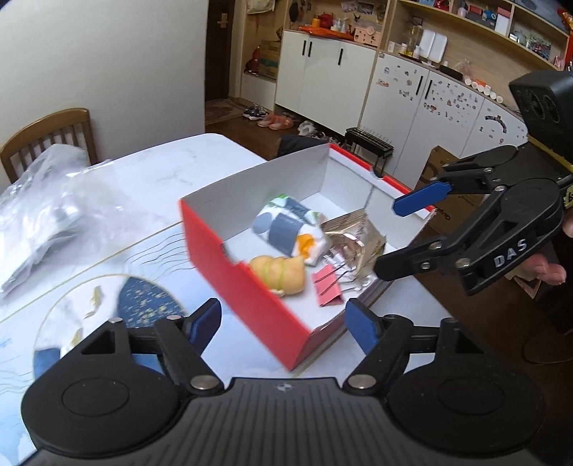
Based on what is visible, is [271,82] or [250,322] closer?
[250,322]

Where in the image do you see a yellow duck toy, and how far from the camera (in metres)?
(279, 274), 0.311 metres

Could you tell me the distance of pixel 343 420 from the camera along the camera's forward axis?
0.05 meters

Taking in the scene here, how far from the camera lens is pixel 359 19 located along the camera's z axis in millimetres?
1625

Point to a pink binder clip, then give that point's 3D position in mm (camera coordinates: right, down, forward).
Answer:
(328, 285), at (57, 58, 337)

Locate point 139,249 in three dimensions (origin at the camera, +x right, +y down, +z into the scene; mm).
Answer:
(-213, 14, 360)

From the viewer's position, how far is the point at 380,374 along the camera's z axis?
0.06 metres

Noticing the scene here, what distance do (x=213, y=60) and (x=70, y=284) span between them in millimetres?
2981

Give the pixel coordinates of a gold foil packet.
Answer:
[355, 240]

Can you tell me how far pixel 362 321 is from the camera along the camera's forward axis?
111mm

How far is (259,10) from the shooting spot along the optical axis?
6.710 ft

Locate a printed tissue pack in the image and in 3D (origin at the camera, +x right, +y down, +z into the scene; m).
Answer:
(287,229), at (0.005, -0.014, 0.370)

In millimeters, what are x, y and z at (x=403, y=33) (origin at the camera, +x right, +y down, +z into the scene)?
(899, -1549, 1430)

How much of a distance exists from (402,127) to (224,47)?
2.16m

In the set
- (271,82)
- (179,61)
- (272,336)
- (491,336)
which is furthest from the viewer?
(271,82)

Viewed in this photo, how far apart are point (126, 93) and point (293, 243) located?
1.07 m

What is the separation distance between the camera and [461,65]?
1276 mm

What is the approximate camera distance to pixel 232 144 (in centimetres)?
60.2

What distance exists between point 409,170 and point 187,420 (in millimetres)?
2015

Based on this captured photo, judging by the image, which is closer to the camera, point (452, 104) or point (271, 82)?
point (452, 104)

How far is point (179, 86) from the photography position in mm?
1054
